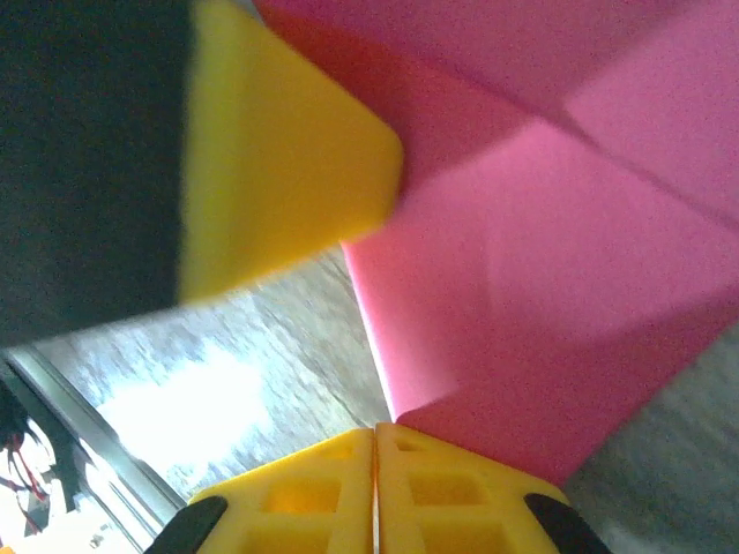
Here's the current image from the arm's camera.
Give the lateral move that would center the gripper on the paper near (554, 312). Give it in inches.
right 1.0 inches
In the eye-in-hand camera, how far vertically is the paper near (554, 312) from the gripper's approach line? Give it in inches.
up 1.5 inches
